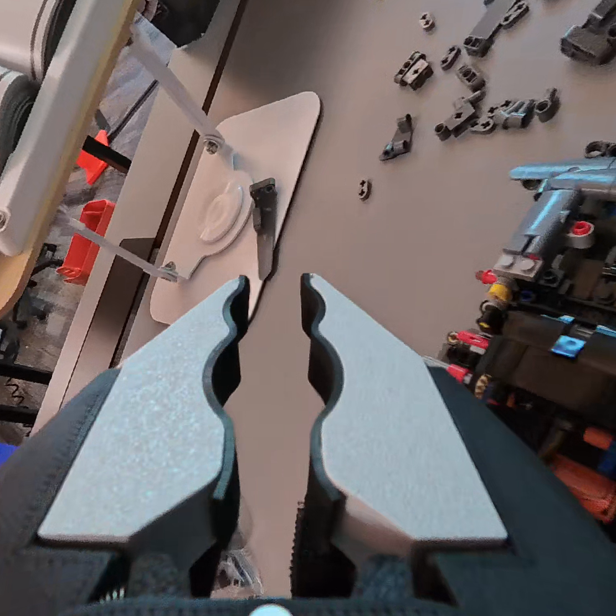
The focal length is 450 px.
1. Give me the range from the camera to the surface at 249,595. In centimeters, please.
About 26.3cm.
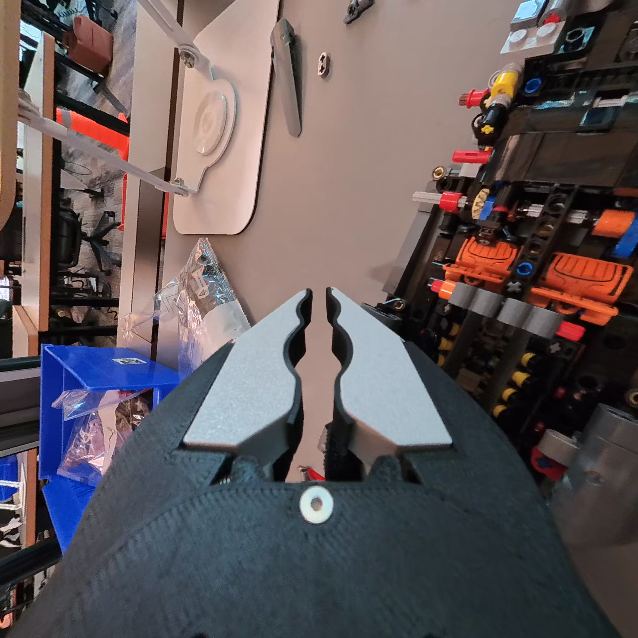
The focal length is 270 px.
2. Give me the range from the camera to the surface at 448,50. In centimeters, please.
About 15.0cm.
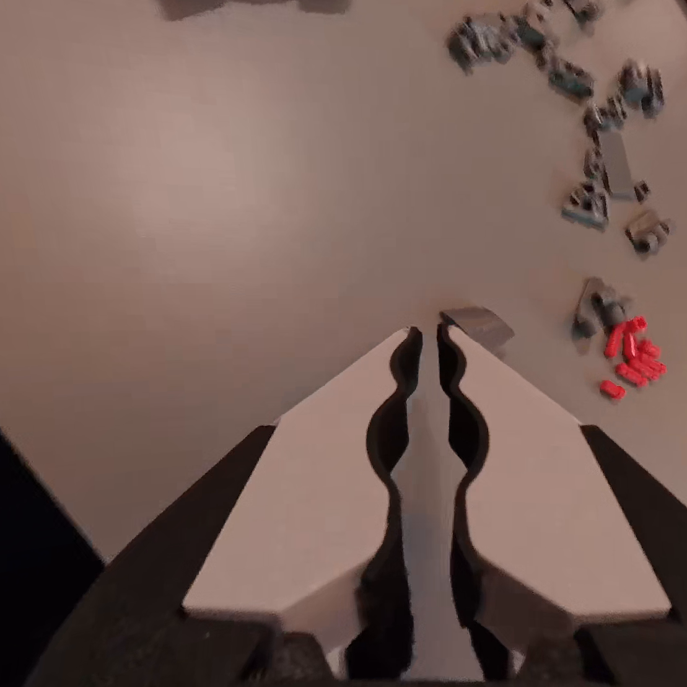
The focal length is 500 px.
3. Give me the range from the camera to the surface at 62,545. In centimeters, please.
About 15.6cm.
